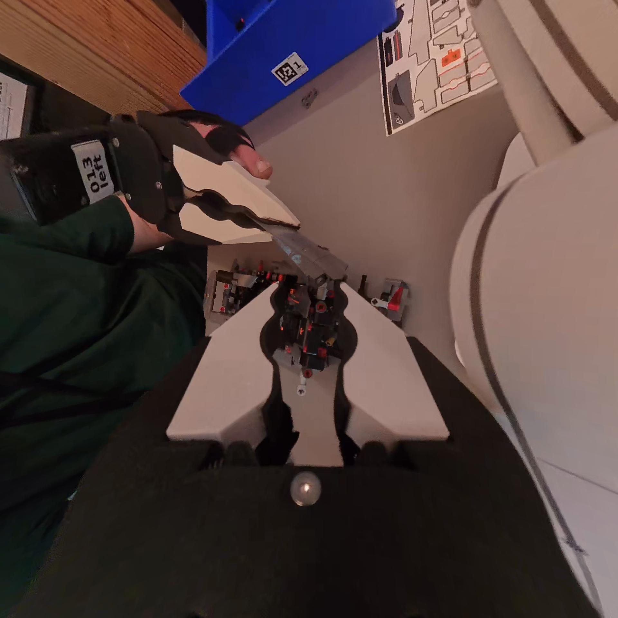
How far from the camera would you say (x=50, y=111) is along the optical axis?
193.7 centimetres

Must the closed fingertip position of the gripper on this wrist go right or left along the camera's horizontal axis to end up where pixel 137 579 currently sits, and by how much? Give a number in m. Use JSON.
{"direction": "left", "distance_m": 0.026}

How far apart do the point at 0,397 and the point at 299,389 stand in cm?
37.2

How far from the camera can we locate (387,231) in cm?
28.9

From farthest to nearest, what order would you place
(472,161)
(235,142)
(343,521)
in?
(472,161) → (235,142) → (343,521)

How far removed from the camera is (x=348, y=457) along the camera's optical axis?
0.30 metres

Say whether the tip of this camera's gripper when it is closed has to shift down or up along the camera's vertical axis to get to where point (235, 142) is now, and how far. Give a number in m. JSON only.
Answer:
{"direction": "up", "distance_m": 0.117}

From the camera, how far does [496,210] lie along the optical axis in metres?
0.06

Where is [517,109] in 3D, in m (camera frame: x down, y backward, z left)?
(-0.066, -0.086, -0.069)

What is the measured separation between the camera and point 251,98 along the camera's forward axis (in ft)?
1.24

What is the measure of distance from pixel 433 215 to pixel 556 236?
23.9cm

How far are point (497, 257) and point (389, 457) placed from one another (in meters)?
0.06

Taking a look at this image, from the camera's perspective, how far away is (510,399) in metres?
0.07

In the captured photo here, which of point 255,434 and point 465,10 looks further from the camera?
point 465,10

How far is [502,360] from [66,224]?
0.51m

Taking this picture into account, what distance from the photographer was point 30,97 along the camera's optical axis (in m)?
0.56

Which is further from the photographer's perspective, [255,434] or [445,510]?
[255,434]

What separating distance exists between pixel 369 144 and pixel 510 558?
13.95 inches

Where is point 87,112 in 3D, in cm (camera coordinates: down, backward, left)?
(-165.4, -217.9, 185.9)

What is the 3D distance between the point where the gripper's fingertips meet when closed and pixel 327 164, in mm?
253

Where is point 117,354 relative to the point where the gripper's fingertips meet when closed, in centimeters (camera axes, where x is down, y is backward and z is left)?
(8.3, -23.0, 28.3)

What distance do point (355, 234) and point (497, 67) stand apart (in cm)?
22.1

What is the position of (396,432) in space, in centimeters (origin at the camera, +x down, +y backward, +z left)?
(3.0, -6.3, -2.1)

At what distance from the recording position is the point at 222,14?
0.42m

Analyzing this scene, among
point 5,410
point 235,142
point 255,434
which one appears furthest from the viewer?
point 5,410

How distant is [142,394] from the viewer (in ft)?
1.34
